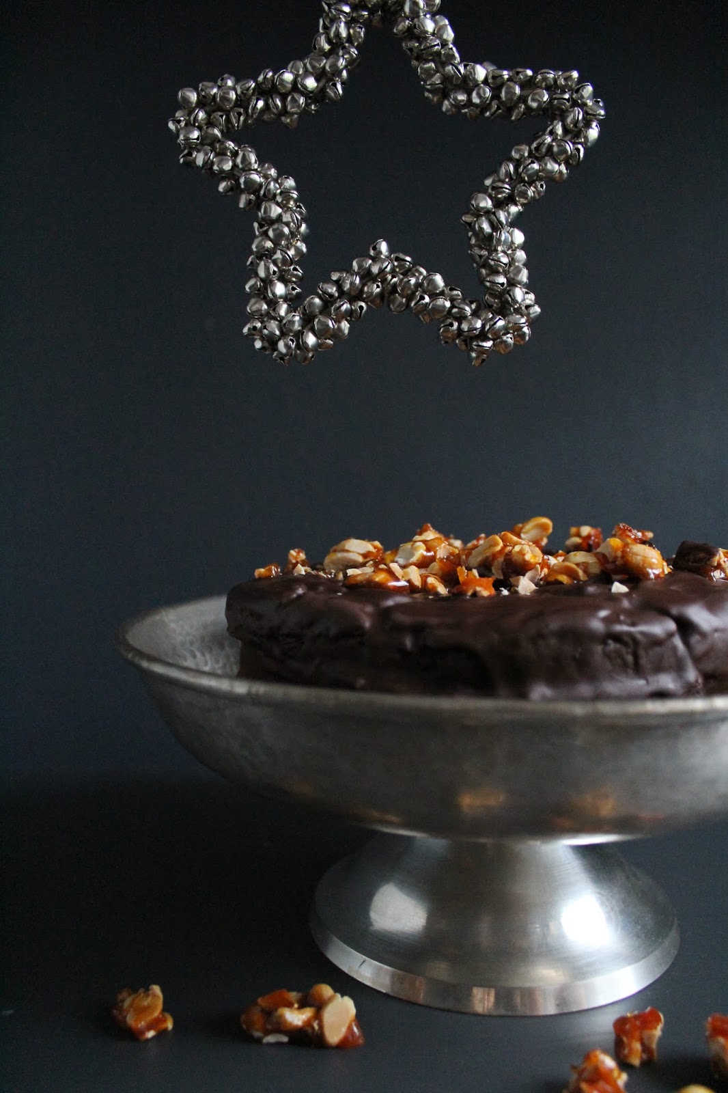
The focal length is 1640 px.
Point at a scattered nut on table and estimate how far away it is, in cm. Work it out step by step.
Position in the image: (304, 1018)
Endpoints: (240, 1016), (358, 1021)
Span in pixels = √((358 - 240)² + (1021 - 1016)²) = 118 px
True span ≈ 3.8 cm
Depth = focal length × true span / span in pixels = 1640 × 3.8 / 118 = 52.8 cm
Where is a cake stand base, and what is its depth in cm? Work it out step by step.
Position in the image: (494, 923)
Endpoints: (311, 912), (678, 936)
Span in pixels = √((678 - 311)² + (936 - 912)²) = 368 px
True span ≈ 13.1 cm
Depth = focal length × true span / span in pixels = 1640 × 13.1 / 368 = 58.4 cm
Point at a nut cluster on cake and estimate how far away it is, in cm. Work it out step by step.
Position in the image: (504, 562)
Endpoints: (255, 572), (727, 555)
Span in pixels = √((727 - 255)² + (572 - 555)²) = 472 px
True span ≈ 17.6 cm
Depth = focal length × true span / span in pixels = 1640 × 17.6 / 472 = 61.2 cm
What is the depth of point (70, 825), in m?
0.710
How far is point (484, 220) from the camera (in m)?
0.617
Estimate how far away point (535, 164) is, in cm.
61.7
